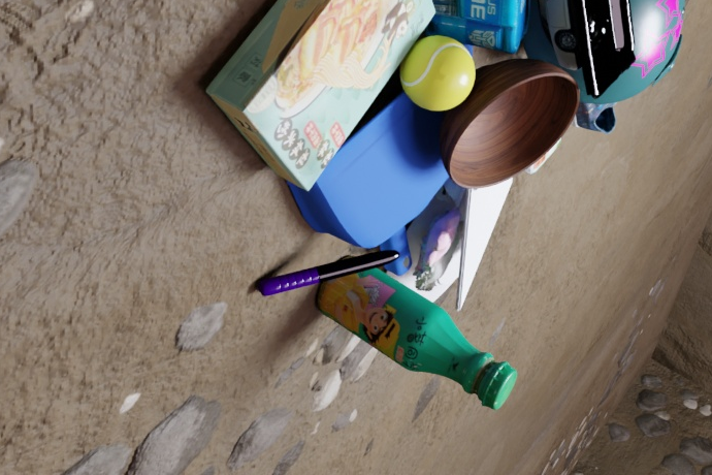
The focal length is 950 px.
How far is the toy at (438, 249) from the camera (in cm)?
102.8
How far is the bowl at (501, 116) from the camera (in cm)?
89.8
